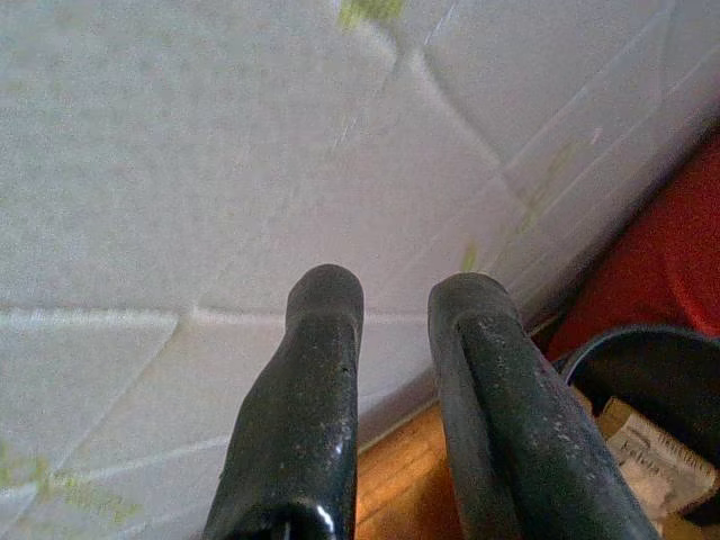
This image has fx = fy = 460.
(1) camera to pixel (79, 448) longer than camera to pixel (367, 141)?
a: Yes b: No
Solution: a
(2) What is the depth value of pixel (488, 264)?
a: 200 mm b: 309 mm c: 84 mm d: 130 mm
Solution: b
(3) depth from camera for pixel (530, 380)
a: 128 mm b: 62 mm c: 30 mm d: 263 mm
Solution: b
